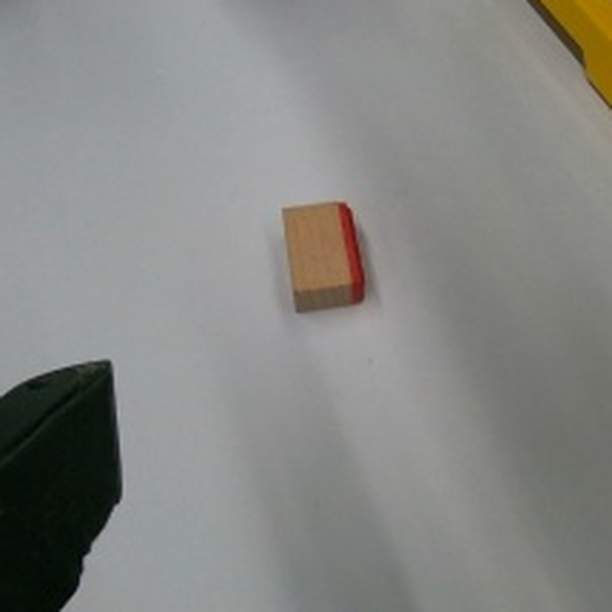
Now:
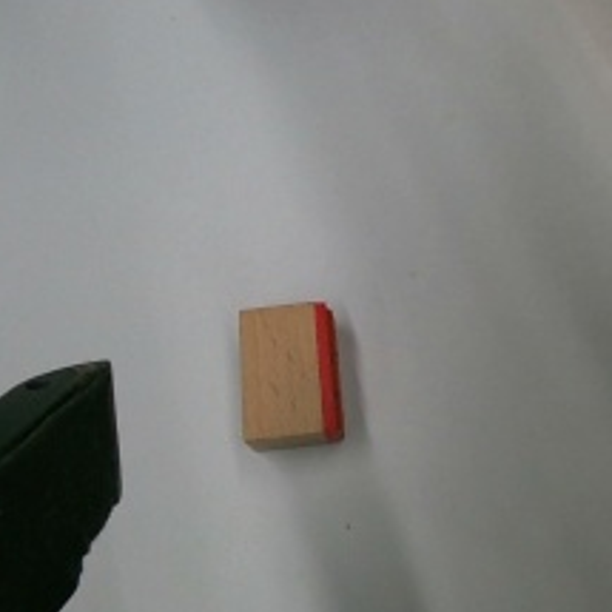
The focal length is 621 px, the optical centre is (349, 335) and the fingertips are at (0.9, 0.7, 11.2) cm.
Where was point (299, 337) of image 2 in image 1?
[328, 224]
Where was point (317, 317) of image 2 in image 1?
[340, 212]
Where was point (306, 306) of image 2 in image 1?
[331, 204]
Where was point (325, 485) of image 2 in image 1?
[351, 332]
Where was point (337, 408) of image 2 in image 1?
[360, 269]
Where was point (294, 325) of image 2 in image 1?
[324, 217]
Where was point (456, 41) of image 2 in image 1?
[422, 38]
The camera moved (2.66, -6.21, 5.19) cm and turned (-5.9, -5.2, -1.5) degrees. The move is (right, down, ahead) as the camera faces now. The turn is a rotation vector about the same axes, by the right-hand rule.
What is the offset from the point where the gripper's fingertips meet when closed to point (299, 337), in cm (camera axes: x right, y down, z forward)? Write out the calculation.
In image 1: (328, 224)
Lens distortion: small
Corrected for the turn = (328, 224) rotated by (5.9, 5.2, 1.5) degrees = (388, 157)
Disparity in y = 157 - 337 = -180 px
Pixels from centre = 157 - 335 = -178 px
Depth = (focal length × move down - pixels from centre × move ahead) / disparity = (621 × (-6.21) - (-178) × 5.19) / (-180) = (-3856.41 - (-923.82)) / (-180) = -2932.59 / (-180) = 16.3 cm
Right of the camera = (x - centre x) × depth / focal length = (299 - 349) × 16.3 / 621 = -1.3 cm
Down from the camera = (y - centre y) × depth / focal length = (337 - 335) × 16.3 / 621 = 0.1 cm
From the fingertips = (right, down, depth) - fingertips = (-1.3, 0.1, 16.3) - (0.9, 0.7, 11.2) = (-2.2, -0.6, 5.1) cm
If I closed now, would that point be between the fingertips? no
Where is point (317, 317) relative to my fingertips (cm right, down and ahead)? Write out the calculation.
In image 1: (340, 212)
Lens distortion: small
Corrected for the turn = (340, 212) rotated by (5.9, 5.2, 1.5) degrees = (401, 144)
Disparity in y = 144 - 317 = -173 px
Pixels from centre = 144 - 335 = -191 px
Depth = (focal length × move down - pixels from centre × move ahead) / disparity = (621 × (-6.21) - (-191) × 5.19) / (-173) = (-3856.41 - (-991.29)) / (-173) = -2865.12 / (-173) = 16.6 cm
Right of the camera = (x - centre x) × depth / focal length = (317 - 349) × 16.6 / 621 = -0.9 cm
Down from the camera = (y - centre y) × depth / focal length = (317 - 335) × 16.6 / 621 = -0.5 cm
From the fingertips = (right, down, depth) - fingertips = (-0.9, -0.5, 16.6) - (0.9, 0.7, 11.2) = (-1.8, -1.2, 5.4) cm
If I closed now, would that point be between the fingertips? no
